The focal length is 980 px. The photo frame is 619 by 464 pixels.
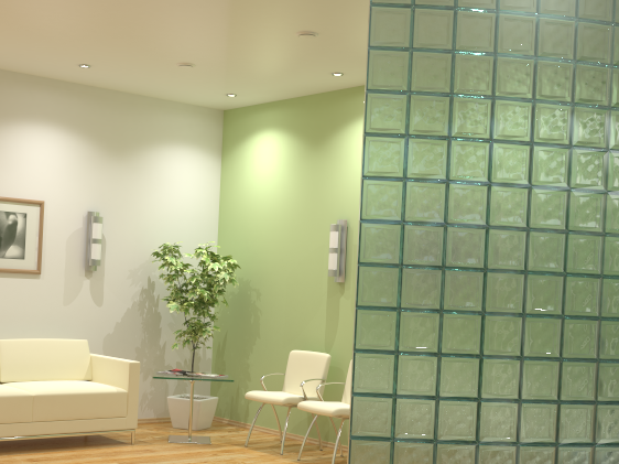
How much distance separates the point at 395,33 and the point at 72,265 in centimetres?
559

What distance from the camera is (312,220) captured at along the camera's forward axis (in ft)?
31.0

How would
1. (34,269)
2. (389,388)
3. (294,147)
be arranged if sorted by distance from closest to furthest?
(389,388)
(34,269)
(294,147)

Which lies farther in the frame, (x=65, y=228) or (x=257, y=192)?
(x=257, y=192)

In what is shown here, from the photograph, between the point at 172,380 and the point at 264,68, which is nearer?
the point at 264,68

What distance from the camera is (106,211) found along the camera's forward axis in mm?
9608

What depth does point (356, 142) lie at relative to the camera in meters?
9.09

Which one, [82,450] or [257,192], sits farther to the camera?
[257,192]

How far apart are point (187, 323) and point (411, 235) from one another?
6.05m

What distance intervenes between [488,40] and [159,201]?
5.92m

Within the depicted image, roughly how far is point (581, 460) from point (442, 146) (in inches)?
63.7

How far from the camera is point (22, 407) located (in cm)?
784

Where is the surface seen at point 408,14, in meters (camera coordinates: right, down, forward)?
(0.45, -1.00, 4.60)

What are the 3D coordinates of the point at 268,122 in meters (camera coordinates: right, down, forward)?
(-0.43, -1.11, 10.05)

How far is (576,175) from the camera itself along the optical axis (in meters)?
4.72

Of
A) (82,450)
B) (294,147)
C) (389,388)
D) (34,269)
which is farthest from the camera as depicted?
(294,147)

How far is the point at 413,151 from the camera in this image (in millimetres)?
4574

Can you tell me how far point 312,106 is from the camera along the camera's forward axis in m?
9.58

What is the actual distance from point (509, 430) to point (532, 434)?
0.39ft

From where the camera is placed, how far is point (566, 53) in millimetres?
4730

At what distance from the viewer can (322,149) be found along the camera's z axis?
943 centimetres

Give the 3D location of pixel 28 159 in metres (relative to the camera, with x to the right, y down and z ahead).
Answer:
(-2.64, -0.69, 9.04)

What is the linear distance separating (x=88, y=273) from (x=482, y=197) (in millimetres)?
5722
